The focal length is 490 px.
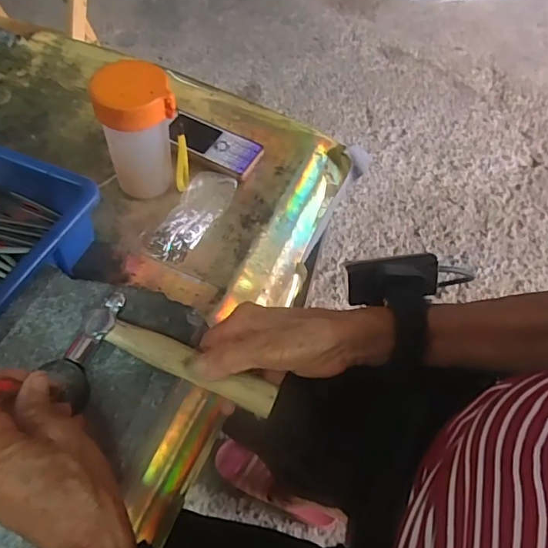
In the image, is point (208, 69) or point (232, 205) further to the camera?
point (208, 69)

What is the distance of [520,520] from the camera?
254 millimetres

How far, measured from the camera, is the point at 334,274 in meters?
1.146

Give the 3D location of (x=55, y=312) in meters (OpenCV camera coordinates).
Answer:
(-0.173, 0.030, 0.377)

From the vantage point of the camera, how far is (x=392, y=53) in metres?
1.594

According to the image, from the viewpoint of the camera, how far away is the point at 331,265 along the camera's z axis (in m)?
1.157

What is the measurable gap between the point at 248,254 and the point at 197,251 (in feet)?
0.169

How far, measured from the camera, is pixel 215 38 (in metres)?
1.583

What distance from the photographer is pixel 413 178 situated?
4.274 feet

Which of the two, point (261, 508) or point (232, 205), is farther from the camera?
point (261, 508)

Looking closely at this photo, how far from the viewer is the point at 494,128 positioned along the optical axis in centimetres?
143.6

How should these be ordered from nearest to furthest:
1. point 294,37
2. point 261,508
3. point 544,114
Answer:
1. point 261,508
2. point 544,114
3. point 294,37

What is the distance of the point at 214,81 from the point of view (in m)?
1.482

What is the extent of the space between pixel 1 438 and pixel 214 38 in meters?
1.605

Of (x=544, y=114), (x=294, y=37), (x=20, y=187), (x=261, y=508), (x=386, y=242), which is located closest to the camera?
(x=20, y=187)

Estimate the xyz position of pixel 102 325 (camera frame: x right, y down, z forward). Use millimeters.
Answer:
(-127, 38, 357)

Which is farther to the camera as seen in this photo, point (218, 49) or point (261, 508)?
point (218, 49)

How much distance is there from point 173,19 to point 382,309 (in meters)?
1.612

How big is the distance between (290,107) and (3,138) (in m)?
1.004

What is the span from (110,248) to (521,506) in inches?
15.26

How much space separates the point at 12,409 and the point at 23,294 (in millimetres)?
136

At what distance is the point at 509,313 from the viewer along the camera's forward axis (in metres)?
0.344

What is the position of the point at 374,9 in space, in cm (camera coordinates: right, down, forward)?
(36.6, -96.7, 175.3)
